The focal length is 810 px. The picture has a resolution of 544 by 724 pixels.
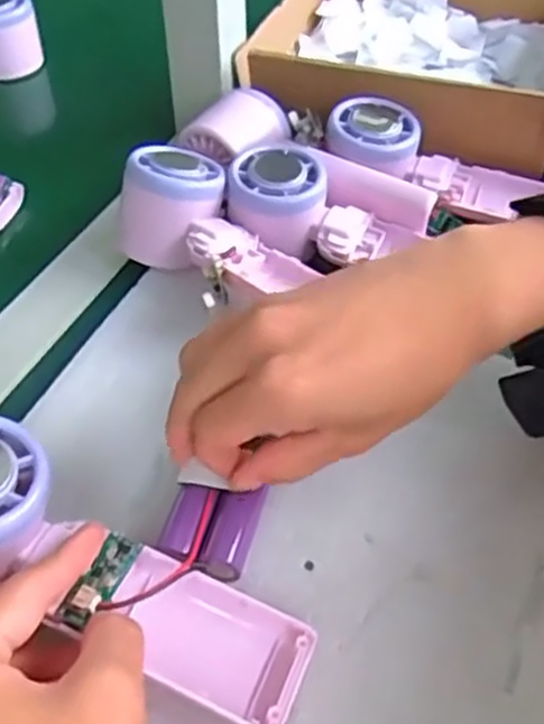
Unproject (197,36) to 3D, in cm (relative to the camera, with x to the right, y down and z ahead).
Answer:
(-4.7, -20.4, 48.7)

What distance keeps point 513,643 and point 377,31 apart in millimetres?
463

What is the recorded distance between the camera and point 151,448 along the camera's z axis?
37.3 cm

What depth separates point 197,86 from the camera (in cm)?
51.4

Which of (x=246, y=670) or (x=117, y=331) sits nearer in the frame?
(x=246, y=670)

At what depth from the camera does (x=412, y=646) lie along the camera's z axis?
0.32 meters

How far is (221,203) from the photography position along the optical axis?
435mm

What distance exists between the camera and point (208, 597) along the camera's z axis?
320 millimetres

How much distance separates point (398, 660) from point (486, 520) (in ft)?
0.23

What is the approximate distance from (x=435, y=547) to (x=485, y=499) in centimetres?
3.3

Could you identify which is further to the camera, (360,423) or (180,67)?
(180,67)

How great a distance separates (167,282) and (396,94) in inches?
7.37

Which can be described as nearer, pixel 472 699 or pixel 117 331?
pixel 472 699

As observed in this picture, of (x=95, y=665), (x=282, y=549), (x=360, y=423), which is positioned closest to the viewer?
(x=95, y=665)

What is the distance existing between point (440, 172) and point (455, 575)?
0.833 feet

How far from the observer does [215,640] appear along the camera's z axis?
315 millimetres

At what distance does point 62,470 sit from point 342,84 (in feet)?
0.95

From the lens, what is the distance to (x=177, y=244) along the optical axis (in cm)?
44.2

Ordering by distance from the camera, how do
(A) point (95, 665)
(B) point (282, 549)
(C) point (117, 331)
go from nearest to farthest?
(A) point (95, 665)
(B) point (282, 549)
(C) point (117, 331)

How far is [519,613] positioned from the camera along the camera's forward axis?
32.4 cm

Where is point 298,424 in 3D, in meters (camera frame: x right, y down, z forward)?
(0.010, 0.022, 0.292)

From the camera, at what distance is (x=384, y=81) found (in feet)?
1.58

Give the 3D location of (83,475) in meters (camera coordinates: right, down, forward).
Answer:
(-0.084, 0.050, 0.368)
